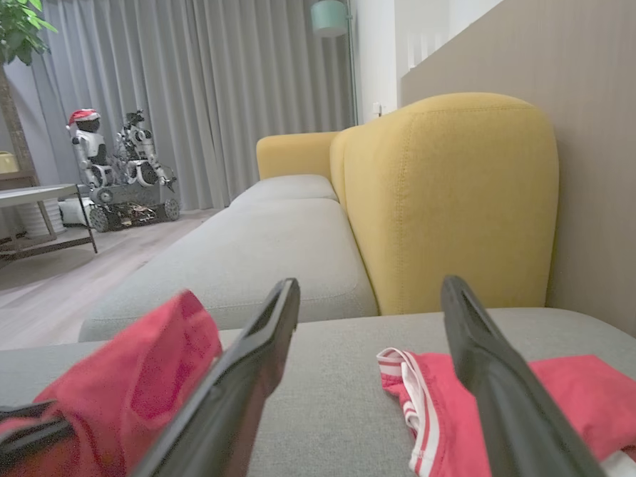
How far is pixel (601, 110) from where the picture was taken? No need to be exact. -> 19in
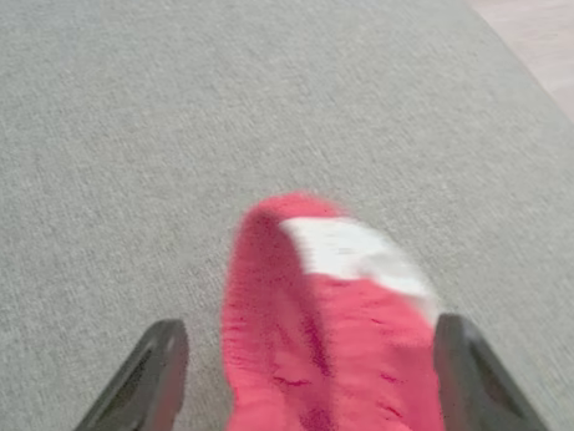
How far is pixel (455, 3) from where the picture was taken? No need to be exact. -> 18in
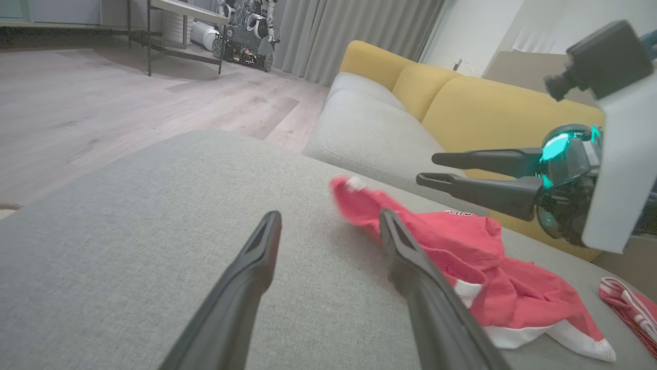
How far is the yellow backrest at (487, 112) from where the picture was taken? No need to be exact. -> 38in
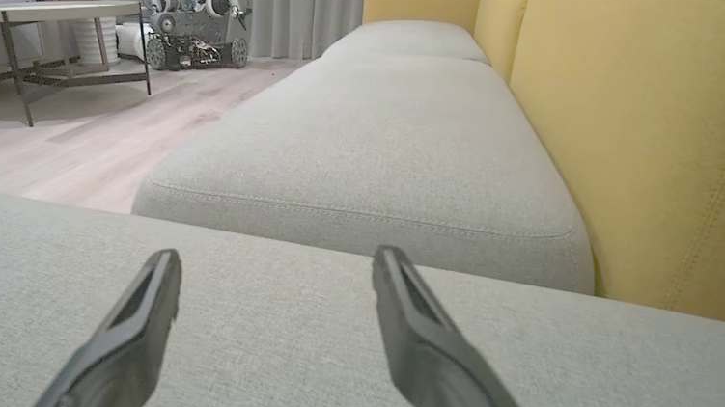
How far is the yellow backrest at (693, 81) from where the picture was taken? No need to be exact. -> 19in
